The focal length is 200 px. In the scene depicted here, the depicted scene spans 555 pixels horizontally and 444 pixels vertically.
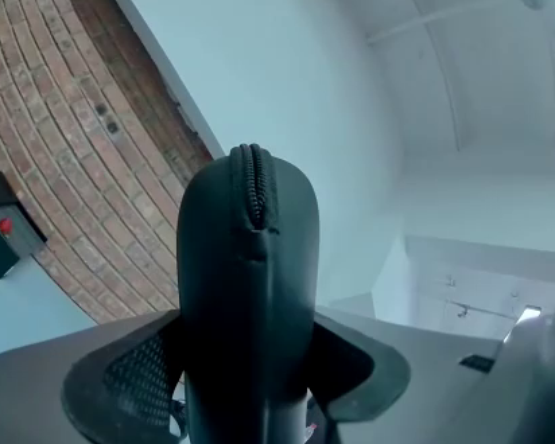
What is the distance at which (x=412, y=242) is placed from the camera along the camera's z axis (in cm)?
120.3

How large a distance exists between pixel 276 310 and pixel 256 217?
0.118ft

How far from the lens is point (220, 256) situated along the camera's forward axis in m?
0.07

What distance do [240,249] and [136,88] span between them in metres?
0.77

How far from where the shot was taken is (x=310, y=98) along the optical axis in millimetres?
870

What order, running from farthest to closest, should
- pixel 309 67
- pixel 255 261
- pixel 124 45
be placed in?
1. pixel 309 67
2. pixel 124 45
3. pixel 255 261

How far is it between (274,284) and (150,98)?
766 mm

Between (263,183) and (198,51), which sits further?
(198,51)

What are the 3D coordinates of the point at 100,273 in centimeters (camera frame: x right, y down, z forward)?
(-55.2, 17.8, 49.1)

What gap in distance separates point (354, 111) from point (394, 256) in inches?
35.14

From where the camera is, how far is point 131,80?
479 millimetres

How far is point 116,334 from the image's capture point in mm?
61

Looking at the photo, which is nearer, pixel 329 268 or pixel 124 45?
pixel 124 45

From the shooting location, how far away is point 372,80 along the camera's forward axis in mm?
1325

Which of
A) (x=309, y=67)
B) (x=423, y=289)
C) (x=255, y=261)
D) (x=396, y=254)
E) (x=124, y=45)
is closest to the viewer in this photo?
(x=255, y=261)

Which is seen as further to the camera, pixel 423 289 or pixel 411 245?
pixel 423 289

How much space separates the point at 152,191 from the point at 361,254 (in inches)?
43.17

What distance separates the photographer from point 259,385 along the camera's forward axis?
7.6 cm

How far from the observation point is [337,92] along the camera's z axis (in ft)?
3.33

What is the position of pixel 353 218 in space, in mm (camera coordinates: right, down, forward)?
(438, -17, 1163)

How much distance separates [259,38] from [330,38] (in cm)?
63.5

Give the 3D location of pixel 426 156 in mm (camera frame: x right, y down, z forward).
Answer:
(1457, -599, 1751)

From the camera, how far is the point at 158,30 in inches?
16.23
